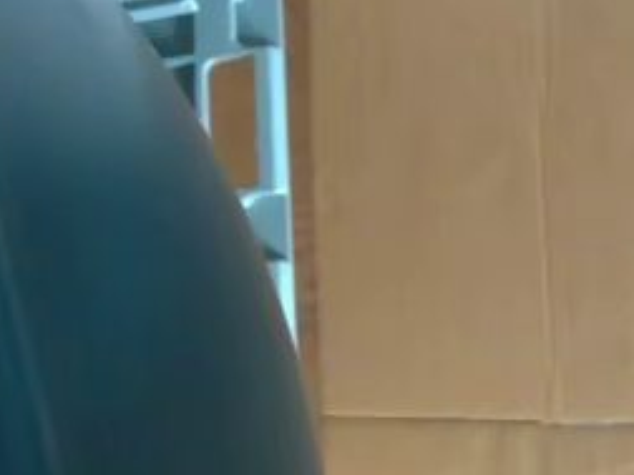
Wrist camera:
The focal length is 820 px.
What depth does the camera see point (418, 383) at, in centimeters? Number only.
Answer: 56.3
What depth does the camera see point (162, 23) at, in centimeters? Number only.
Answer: 37.6
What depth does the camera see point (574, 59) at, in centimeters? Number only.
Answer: 51.3
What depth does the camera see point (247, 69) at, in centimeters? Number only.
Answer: 39.4
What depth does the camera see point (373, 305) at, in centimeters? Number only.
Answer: 58.0
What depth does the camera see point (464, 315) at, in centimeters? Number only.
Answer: 54.8
